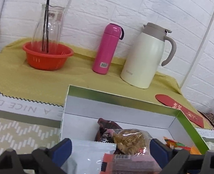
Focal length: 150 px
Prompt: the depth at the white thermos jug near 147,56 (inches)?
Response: 21.5

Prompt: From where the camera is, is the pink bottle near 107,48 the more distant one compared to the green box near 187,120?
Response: Yes

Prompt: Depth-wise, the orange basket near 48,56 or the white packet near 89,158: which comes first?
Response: white packet

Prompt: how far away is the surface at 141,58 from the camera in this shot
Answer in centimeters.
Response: 55.6

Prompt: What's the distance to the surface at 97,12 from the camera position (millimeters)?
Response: 552

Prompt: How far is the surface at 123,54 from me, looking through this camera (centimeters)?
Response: 65.1

